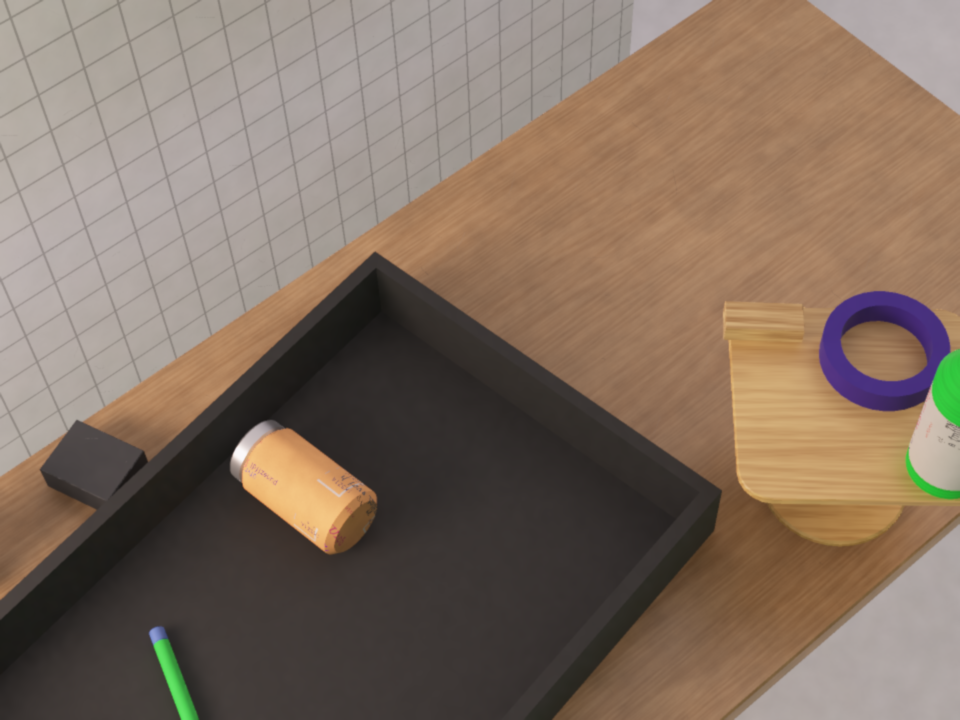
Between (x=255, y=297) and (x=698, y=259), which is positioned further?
(x=255, y=297)

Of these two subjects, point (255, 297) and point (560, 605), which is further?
point (255, 297)

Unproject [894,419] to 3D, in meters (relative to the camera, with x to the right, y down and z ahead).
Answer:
(0.344, 0.049, 1.425)

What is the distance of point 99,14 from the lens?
156.9cm

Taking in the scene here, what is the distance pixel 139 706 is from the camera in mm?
1449

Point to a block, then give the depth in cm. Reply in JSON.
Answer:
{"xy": [763, 321], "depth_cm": 145.8}

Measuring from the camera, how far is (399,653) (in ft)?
4.821

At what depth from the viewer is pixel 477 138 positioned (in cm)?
214.6

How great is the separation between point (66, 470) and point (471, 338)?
38.3cm

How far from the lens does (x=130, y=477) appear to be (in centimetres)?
154.5

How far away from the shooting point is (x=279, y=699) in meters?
1.450

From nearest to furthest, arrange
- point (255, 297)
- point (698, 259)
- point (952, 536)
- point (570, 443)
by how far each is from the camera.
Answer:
point (570, 443), point (698, 259), point (255, 297), point (952, 536)

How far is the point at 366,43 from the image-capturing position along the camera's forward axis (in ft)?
6.120

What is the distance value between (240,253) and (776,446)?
78.3 centimetres

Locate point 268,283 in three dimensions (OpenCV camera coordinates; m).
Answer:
(-0.252, -0.091, 2.047)

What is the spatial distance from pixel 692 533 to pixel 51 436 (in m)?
0.831

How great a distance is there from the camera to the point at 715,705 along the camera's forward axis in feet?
4.727

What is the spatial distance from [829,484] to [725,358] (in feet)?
0.855
